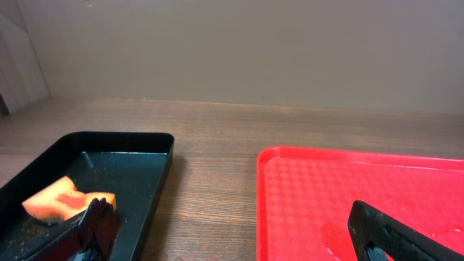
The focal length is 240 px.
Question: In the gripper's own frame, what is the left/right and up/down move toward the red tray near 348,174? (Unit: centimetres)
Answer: right: 18.7 centimeters, down: 15.6 centimeters

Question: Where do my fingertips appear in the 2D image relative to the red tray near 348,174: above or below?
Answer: below

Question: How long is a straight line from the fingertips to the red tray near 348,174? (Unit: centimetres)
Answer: 34.1 centimeters

